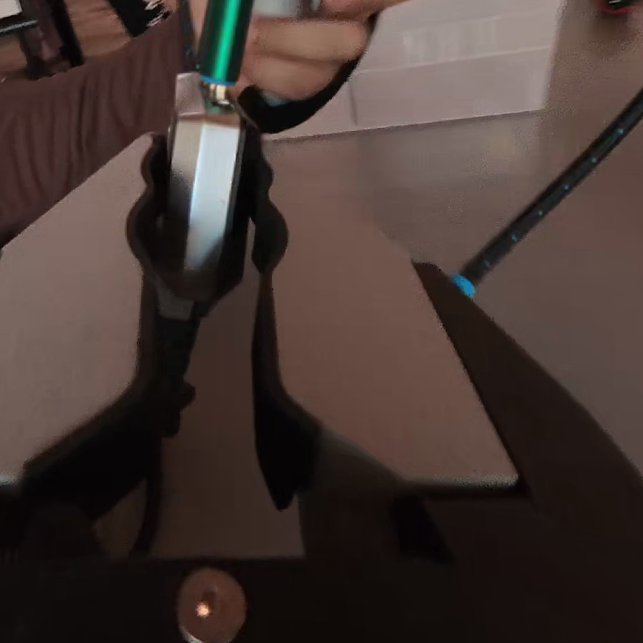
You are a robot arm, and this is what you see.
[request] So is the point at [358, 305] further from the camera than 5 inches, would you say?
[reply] No
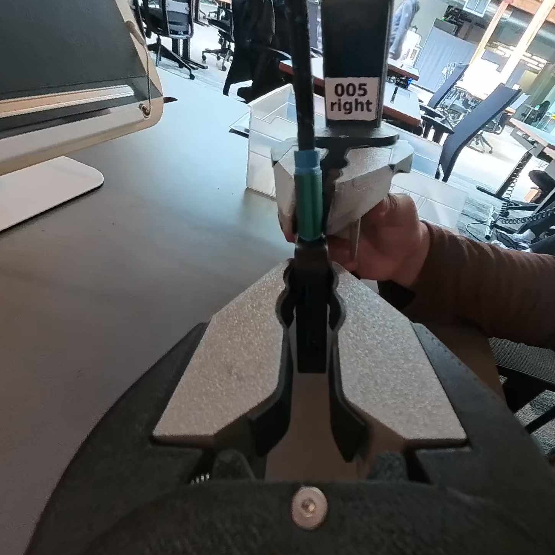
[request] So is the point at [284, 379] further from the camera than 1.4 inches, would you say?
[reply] Yes
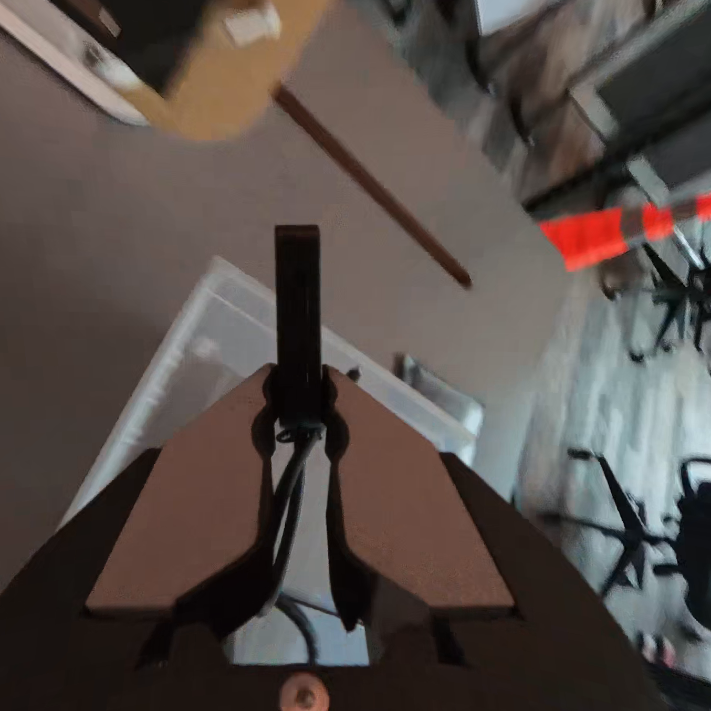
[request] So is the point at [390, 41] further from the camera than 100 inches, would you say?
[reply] No
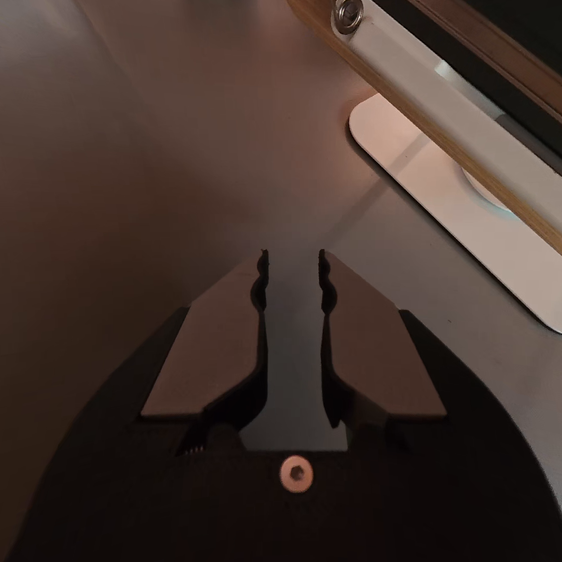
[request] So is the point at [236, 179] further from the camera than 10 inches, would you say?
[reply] No
